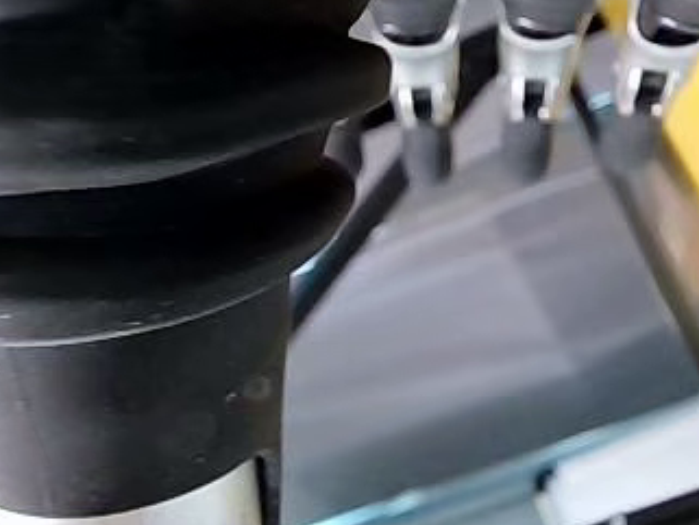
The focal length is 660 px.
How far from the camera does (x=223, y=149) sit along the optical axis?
0.188ft

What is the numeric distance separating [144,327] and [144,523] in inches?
1.14

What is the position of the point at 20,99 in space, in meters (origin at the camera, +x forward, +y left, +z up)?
(0.050, 0.023, 0.011)

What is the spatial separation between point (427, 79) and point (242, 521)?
0.107m

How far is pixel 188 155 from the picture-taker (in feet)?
0.183

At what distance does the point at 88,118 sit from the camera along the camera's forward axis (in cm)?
5.1

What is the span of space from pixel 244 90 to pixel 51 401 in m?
0.038

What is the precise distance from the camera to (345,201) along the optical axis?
0.252 ft

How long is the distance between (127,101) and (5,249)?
0.020 meters

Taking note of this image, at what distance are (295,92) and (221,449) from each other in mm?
44

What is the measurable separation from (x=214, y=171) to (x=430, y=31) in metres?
0.088

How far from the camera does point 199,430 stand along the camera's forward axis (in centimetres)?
7.8

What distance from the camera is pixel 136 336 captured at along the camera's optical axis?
2.70 inches

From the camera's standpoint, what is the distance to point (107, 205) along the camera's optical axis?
6.1 centimetres

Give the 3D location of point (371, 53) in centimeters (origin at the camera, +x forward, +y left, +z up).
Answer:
(6.8, -0.2, 2.1)

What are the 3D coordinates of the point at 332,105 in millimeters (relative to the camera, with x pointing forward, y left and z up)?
(63, 1, 15)

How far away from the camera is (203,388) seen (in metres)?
0.076

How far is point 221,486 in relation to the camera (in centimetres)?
8.3
